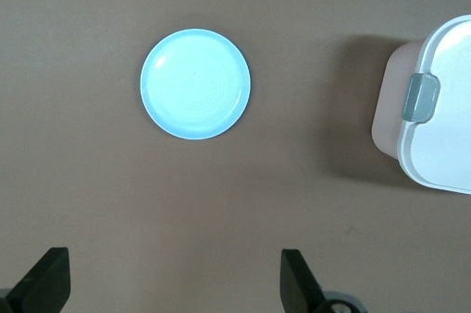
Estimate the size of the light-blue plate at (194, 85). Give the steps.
True size ≈ 18.8 cm
Edge pixels: (140, 84), (251, 84)
Size in pixels = 251 - 140 = 111 px
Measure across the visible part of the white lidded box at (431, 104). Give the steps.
True size ≈ 20.8 cm
Edge pixels: (431, 35), (431, 186)
Size in pixels = 186 - 35 = 151 px
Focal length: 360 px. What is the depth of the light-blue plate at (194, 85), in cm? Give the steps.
Depth = focal length × true size / size in pixels = 360 × 18.8 / 111 = 61.0 cm
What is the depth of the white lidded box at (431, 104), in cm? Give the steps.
Depth = focal length × true size / size in pixels = 360 × 20.8 / 151 = 49.6 cm
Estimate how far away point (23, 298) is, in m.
0.11
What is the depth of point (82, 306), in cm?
68.4
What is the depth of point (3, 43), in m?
0.61
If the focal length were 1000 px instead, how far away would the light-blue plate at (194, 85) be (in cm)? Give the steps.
Depth = focal length × true size / size in pixels = 1000 × 18.8 / 111 = 169.4 cm
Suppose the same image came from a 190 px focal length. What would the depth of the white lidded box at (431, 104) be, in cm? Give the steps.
Depth = focal length × true size / size in pixels = 190 × 20.8 / 151 = 26.2 cm
